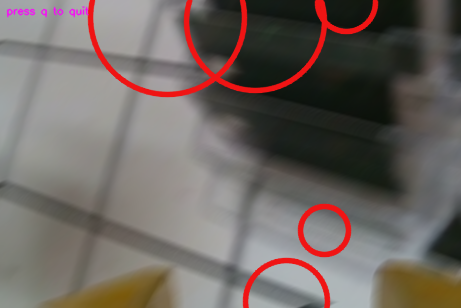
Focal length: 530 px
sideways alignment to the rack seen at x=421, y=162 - right by 54 millimeters
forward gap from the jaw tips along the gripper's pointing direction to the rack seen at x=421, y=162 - 88 millimeters
